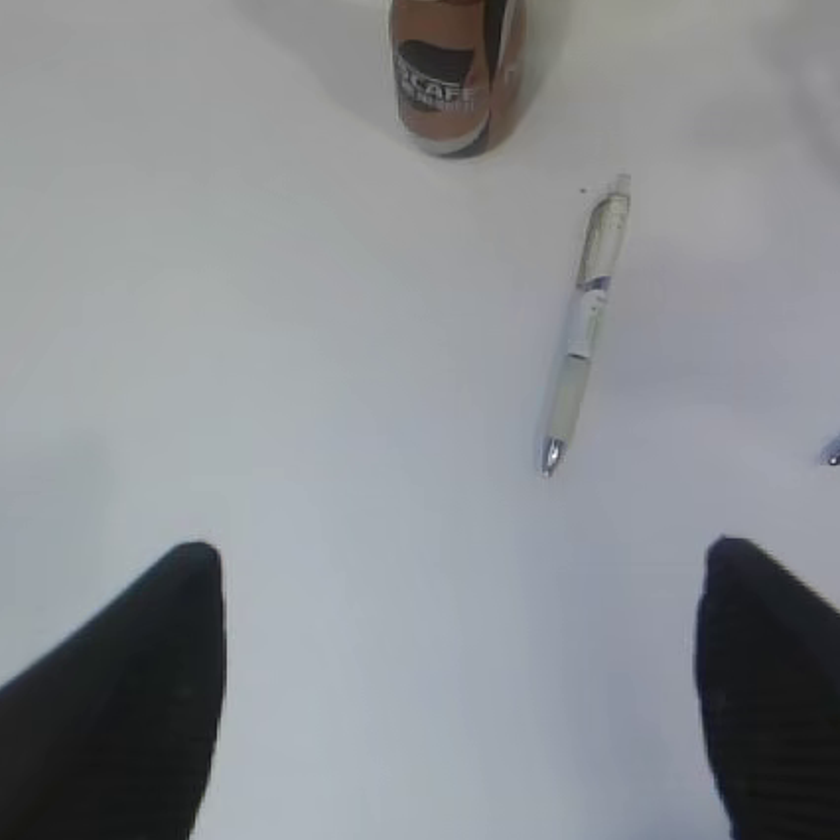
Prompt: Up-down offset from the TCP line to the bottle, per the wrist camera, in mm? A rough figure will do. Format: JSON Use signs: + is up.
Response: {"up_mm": 60}

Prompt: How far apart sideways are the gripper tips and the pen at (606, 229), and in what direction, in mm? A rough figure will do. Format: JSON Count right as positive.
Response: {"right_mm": 70}

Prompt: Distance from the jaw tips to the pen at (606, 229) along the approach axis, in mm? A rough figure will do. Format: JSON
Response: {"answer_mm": 332}

